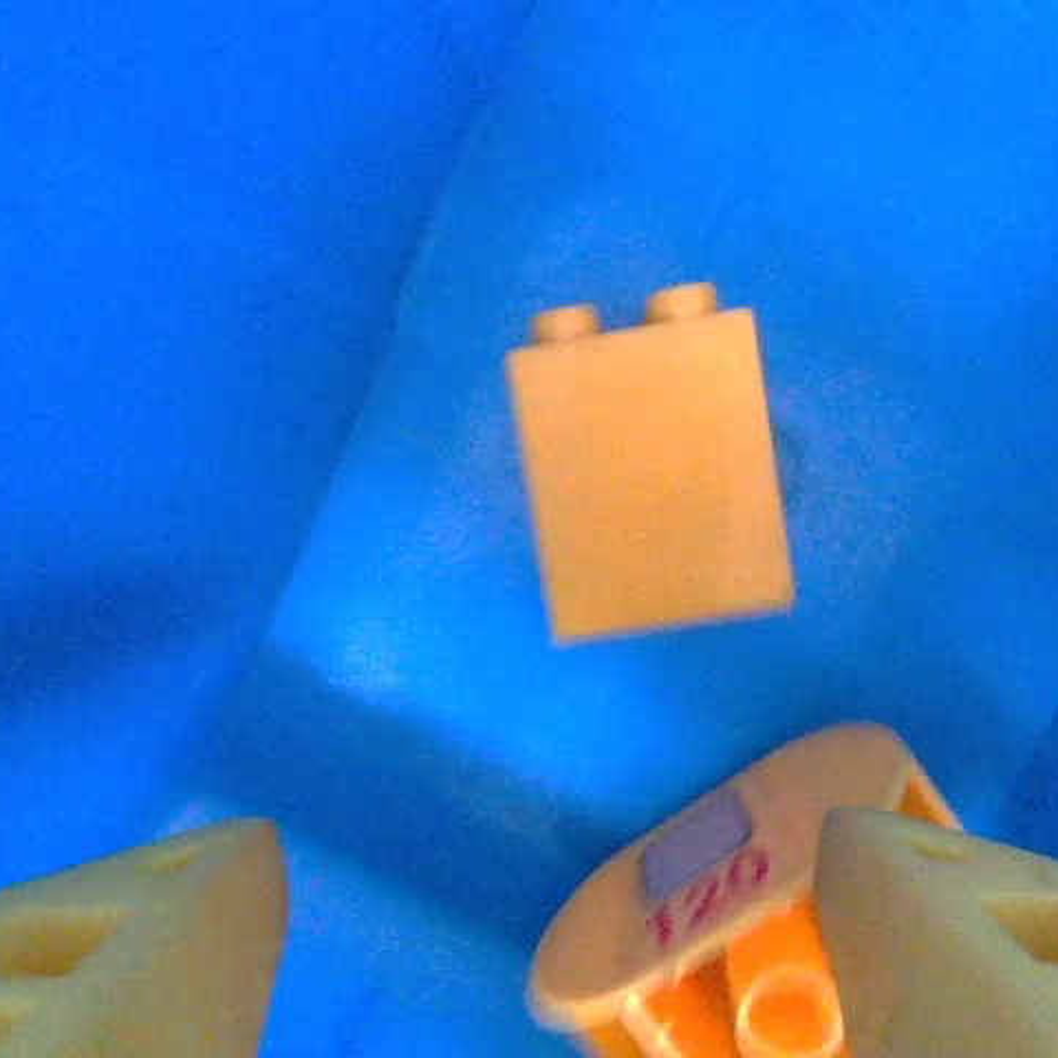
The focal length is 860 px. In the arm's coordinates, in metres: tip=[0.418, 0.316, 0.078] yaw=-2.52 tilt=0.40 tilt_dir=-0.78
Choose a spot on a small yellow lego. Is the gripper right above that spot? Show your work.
Small yellow lego: at (644, 419)
Spot straight below the gripper: (573, 724)
Offset right in the image ~ 0.011 m
Offset up in the image ~ 0.048 m
Image right, in the arm's axes = (cos(yaw), sin(yaw)) = (cos(-2.52), sin(-2.52)) = (-0.813, -0.582)
Image up, in the arm's axes = (-sin(yaw), cos(yaw)) = (0.582, -0.813)
Move = offset right * image right + offset up * image up = 0.011 * (-0.813, -0.582) + 0.048 * (0.582, -0.813) = (0.019, -0.045) m
Goal = tip + move = (0.418, 0.316) + (0.019, -0.045) = (0.437, 0.271) m
Distance to move = sqrt(0.019**2 + (-0.045)**2) = 0.049 m
Lined up (within 0.02 m)? 0.049 >= 0.02, so no
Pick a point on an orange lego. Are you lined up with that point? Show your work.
Orange lego: at (684, 953)
Spot straight below the gripper: (573, 724)
Offset right in the image ~ 0.015 m
Offset up in the image ~ -0.020 m
Image right, in the arm's axes = (cos(yaw), sin(yaw)) = (cos(-2.52), sin(-2.52)) = (-0.813, -0.582)
Image up, in the arm's axes = (-sin(yaw), cos(yaw)) = (0.582, -0.813)
Move = offset right * image right + offset up * image up = 0.015 * (-0.813, -0.582) + (-0.020) * (0.582, -0.813) = (-0.024, 0.008) m
Goal = tip + move = (0.418, 0.316) + (-0.024, 0.008) = (0.394, 0.324) m
Distance to move = sqrt((-0.024)**2 + 0.008**2) = 0.025 m
Lined up (within 0.02 m)? 0.025 >= 0.02, so no
